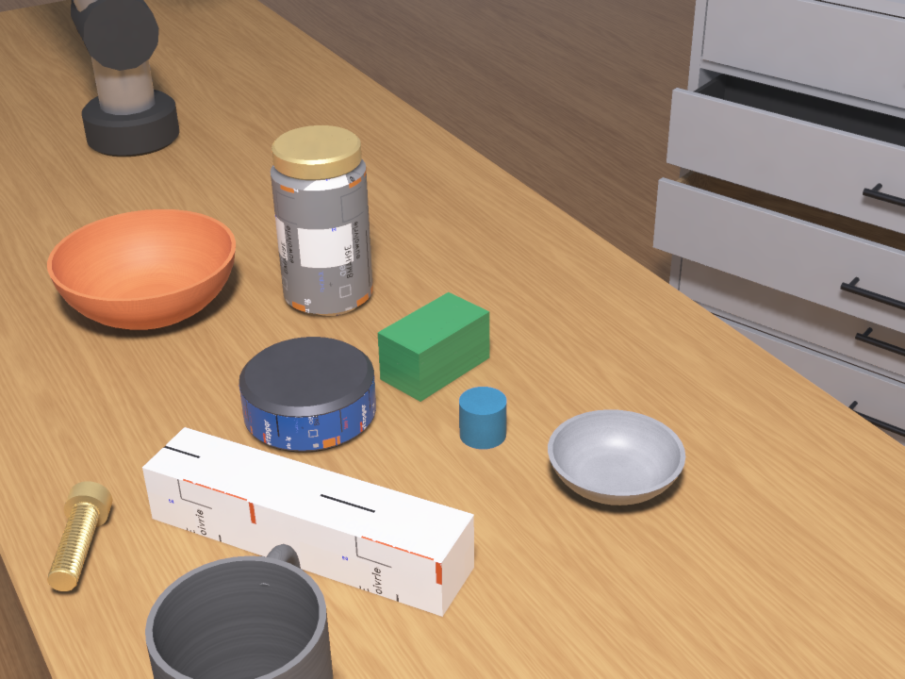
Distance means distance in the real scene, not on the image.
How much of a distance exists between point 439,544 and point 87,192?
0.577 metres

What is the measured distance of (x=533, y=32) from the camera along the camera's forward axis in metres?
3.772

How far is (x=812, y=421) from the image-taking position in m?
0.790

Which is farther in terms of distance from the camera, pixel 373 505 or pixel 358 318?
pixel 358 318

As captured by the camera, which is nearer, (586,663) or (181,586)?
(181,586)

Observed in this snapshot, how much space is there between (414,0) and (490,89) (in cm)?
78.6

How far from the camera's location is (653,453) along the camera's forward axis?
29.57 inches

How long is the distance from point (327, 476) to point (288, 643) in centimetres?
12.4

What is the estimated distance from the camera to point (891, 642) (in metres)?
0.635

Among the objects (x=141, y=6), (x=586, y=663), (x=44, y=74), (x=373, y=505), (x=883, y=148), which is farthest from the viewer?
(x=883, y=148)

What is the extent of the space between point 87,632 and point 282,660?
12.2cm

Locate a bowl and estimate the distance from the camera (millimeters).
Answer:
[616, 455], 758 millimeters

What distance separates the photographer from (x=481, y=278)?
0.943 metres

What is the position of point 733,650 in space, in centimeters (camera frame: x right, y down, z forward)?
(14.3, 15.7, 63.3)

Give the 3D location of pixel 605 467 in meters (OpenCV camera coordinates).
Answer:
(0.092, 0.077, 0.749)

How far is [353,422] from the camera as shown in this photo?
30.29 inches

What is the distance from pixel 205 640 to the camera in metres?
0.577

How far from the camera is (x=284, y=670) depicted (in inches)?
19.97
